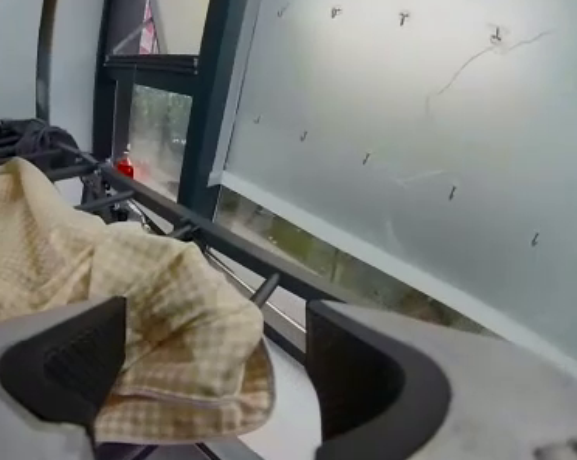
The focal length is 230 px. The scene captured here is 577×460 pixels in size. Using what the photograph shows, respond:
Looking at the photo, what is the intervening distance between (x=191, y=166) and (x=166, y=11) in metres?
0.889

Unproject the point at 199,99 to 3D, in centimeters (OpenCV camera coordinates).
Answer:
(-23.0, -35.9, 54.9)

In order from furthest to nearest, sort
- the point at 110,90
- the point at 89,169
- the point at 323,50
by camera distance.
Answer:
1. the point at 110,90
2. the point at 323,50
3. the point at 89,169

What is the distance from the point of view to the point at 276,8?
1.513 ft

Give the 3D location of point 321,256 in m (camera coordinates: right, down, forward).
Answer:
(0.093, 0.074, 0.686)

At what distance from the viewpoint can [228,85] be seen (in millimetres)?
558

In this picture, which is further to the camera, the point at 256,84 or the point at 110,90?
the point at 110,90

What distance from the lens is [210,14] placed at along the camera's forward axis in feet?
1.446

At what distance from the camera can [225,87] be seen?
0.552 meters

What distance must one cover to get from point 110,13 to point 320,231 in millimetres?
1400

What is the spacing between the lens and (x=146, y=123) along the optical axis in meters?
0.988

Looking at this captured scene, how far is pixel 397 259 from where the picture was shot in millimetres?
564

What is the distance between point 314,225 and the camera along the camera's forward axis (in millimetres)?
641

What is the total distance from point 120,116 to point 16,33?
73.9cm

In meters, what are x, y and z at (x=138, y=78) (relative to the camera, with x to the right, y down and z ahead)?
(-0.573, -0.612, 0.685)

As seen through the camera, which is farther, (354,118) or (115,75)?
(115,75)

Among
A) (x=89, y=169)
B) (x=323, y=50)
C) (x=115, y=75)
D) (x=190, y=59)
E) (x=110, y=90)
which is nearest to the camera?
(x=89, y=169)

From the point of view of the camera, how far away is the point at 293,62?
1.660 ft

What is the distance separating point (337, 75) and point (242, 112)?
290 mm

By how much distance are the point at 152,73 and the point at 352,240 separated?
87.5 centimetres

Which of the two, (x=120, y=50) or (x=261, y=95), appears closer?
(x=261, y=95)

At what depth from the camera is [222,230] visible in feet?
0.901

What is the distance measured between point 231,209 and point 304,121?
1.295ft
